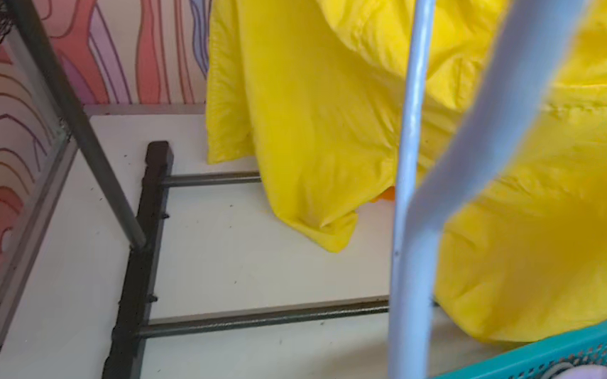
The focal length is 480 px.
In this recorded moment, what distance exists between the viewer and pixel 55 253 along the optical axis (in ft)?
1.999

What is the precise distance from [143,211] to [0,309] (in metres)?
0.169

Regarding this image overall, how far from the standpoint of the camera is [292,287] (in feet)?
1.852

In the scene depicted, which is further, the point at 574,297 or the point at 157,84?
the point at 157,84

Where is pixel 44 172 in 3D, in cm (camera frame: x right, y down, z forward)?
(-33.4, -2.4, 70.3)

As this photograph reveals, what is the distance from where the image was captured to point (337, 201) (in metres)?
0.517

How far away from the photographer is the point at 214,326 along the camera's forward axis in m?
0.531

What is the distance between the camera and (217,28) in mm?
518

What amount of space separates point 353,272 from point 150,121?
37.3cm

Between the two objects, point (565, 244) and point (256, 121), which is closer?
point (565, 244)

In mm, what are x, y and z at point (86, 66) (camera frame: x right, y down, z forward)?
(-299, -167, 731)

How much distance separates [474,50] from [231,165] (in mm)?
452

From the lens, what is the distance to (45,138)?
0.754 m

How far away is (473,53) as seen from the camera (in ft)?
0.886

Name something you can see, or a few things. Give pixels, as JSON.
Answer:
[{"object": "upright pale blue hanger", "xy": [525, 71]}]

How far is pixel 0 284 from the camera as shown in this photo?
24.29 inches

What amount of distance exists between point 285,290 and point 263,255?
0.052 m

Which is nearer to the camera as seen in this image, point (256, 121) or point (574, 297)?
point (574, 297)
